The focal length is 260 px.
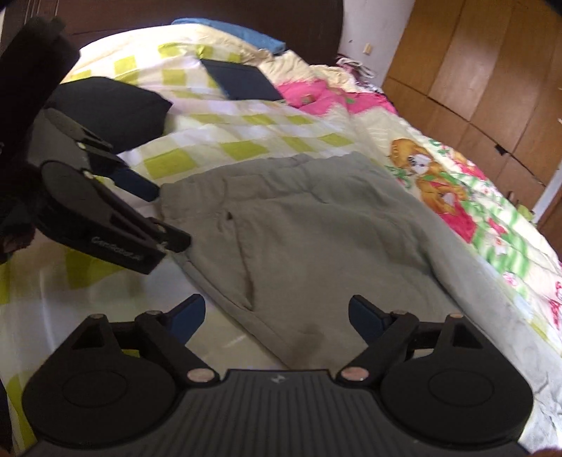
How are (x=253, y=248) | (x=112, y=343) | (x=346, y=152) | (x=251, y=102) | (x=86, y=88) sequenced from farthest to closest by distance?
(x=251, y=102)
(x=346, y=152)
(x=86, y=88)
(x=253, y=248)
(x=112, y=343)

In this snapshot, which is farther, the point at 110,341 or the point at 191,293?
the point at 191,293

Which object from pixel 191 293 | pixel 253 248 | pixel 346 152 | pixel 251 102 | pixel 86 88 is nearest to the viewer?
pixel 191 293

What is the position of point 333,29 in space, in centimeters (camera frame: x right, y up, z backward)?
(28.8, 111.9, -105.9)

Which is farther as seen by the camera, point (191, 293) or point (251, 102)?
point (251, 102)

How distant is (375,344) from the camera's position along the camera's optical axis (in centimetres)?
6.9

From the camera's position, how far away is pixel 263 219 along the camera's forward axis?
0.245 metres

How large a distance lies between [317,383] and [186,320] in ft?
0.236

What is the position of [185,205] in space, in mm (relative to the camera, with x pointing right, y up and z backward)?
(-87, 29, -228)

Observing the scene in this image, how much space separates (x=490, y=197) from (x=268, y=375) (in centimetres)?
96.0

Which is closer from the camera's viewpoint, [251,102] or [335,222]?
[335,222]

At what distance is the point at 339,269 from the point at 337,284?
17mm

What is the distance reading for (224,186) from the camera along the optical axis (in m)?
0.262

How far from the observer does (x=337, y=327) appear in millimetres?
181

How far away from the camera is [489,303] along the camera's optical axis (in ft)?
0.884

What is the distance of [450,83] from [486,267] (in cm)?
197.7

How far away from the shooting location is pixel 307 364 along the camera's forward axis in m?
0.154

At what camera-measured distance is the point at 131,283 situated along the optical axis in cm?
16.0

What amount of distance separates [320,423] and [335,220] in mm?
240

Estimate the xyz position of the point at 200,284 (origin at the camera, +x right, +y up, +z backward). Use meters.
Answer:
(-0.058, -0.034, -0.179)

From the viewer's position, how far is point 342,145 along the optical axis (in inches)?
17.80

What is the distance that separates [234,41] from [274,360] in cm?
77.1

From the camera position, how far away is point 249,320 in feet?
0.547
